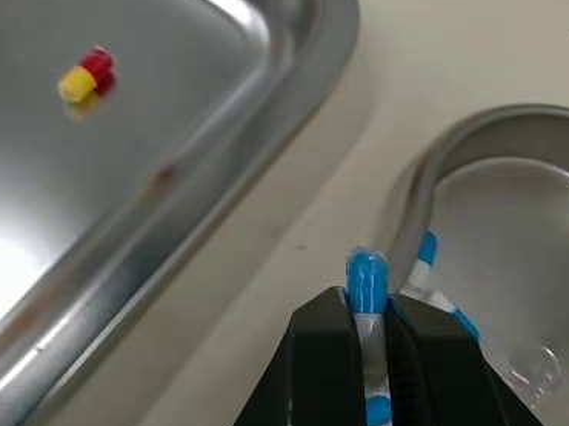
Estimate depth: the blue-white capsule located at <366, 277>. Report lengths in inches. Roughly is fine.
4 in.

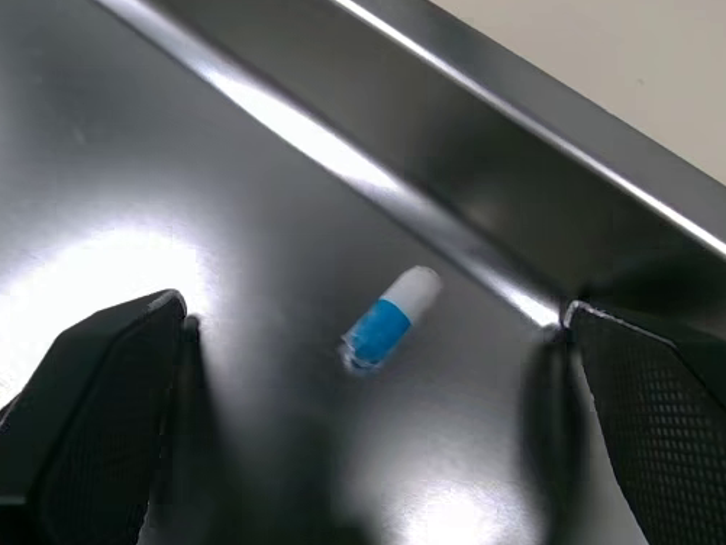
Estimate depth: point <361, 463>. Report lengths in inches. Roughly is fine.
4 in.

